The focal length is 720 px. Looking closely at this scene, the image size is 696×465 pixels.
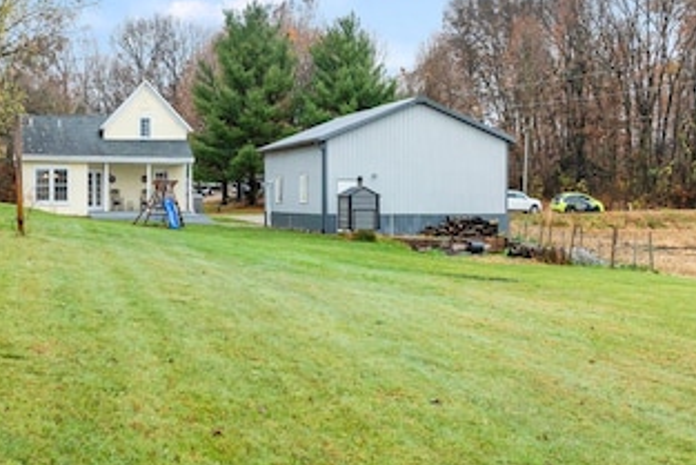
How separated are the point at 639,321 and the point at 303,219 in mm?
16720

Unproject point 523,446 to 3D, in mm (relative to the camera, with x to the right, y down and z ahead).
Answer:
(986, 1230, 4444)

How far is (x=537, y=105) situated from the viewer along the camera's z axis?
45.1m

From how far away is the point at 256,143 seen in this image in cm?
3884

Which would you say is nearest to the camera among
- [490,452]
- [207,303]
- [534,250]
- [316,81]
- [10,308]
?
[490,452]

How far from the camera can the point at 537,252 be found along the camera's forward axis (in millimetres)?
19120

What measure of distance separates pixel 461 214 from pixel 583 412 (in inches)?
769

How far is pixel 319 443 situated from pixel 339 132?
19.8 metres

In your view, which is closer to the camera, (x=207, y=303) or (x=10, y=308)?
(x=10, y=308)

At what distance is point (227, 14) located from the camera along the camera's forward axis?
127 feet

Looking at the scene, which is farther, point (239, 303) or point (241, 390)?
point (239, 303)

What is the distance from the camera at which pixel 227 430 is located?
402 cm

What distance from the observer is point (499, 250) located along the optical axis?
68.5 feet

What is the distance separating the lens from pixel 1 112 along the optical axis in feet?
80.2

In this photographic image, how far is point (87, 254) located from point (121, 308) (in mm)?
3811

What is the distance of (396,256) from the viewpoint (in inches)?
666

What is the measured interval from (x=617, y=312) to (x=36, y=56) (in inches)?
931

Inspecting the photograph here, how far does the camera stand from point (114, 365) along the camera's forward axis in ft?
15.6

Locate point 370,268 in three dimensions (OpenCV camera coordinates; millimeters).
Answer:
(349, 642, 13562)

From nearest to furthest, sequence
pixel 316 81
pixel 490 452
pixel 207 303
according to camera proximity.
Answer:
pixel 490 452 → pixel 207 303 → pixel 316 81

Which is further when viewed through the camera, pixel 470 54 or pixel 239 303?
pixel 470 54

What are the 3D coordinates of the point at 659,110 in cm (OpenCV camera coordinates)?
(1718, -696, 4362)

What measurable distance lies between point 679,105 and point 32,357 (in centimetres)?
4382
